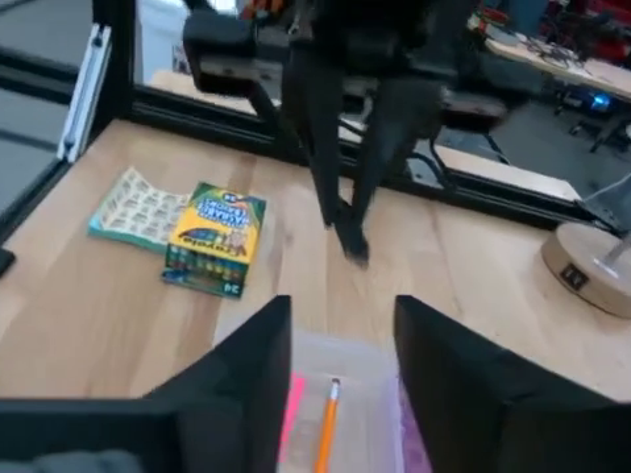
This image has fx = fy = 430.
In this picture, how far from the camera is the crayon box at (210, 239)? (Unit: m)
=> Estimated at 0.37 meters.
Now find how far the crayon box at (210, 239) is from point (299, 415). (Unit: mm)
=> approx 164 millimeters
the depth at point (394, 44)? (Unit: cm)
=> Somewhere near 22 centimeters.
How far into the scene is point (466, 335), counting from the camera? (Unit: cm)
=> 8 centimeters.
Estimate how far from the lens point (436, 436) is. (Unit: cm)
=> Around 8 centimeters.
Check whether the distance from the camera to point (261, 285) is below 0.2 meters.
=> nope
